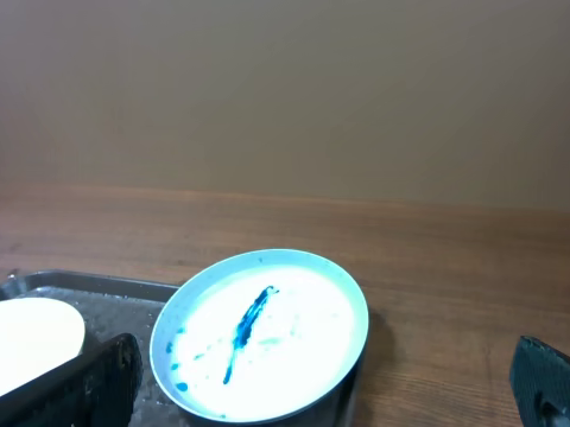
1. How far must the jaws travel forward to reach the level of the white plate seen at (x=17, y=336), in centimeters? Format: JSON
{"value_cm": 20.4}
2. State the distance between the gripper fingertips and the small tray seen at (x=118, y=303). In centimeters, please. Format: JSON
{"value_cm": 38.4}
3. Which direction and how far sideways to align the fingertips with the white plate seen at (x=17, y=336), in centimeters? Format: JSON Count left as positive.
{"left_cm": 29.3}
